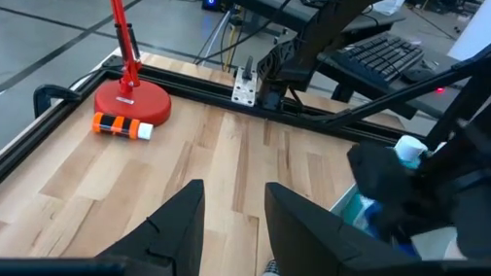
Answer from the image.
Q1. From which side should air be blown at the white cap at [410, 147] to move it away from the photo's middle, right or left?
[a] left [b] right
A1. a

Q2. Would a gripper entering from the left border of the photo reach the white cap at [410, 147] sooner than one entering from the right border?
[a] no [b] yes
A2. a

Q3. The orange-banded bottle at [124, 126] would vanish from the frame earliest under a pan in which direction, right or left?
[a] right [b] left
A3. a

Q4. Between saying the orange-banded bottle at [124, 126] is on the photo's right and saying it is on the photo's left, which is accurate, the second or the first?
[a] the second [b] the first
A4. a

